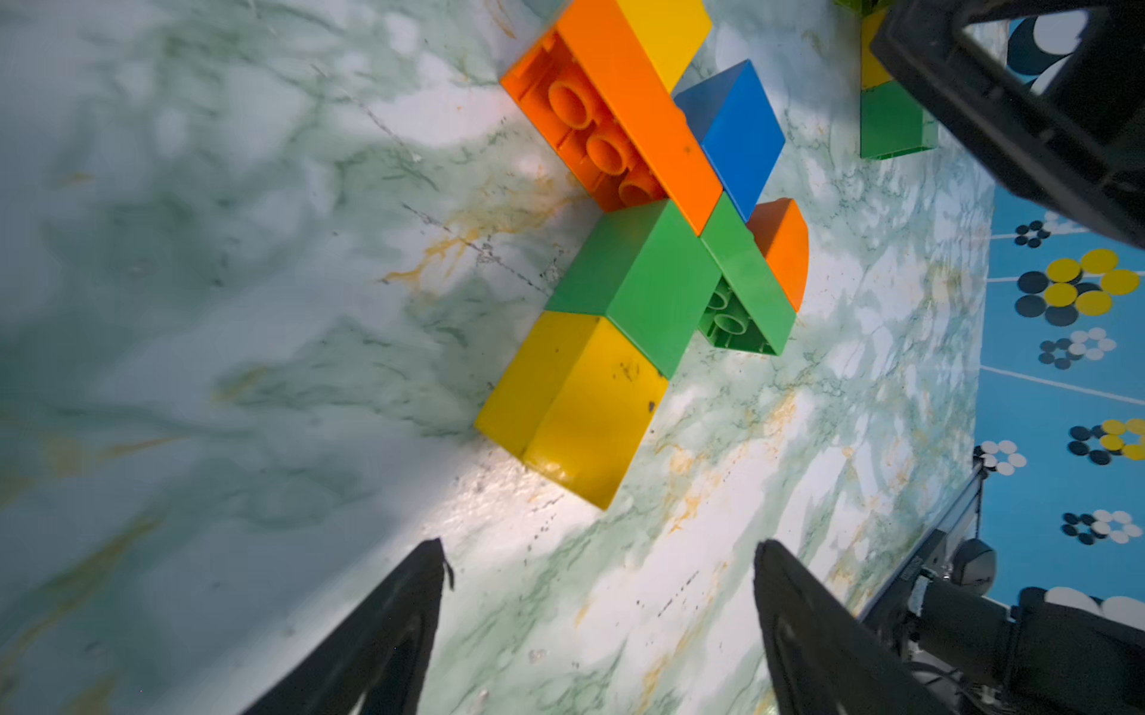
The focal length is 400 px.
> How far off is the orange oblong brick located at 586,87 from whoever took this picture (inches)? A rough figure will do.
4 inches
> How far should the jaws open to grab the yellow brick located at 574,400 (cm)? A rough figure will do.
4 centimetres
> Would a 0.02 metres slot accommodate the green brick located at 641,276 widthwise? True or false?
false
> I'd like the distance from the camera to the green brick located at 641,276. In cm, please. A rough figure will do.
11 centimetres
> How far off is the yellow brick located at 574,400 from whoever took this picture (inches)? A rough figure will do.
4 inches
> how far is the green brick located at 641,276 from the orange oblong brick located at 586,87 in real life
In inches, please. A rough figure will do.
2 inches
